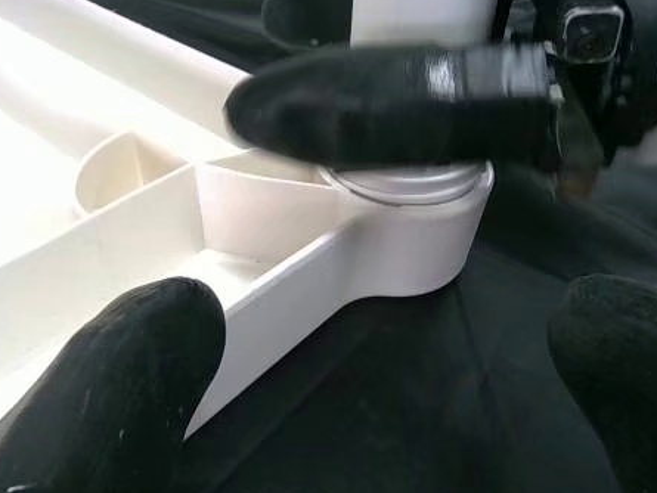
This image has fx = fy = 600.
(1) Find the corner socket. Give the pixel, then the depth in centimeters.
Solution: x=415, y=217, 17.8cm
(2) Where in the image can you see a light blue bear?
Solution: Not in the image
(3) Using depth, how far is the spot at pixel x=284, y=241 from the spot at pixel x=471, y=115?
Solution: 8.2cm
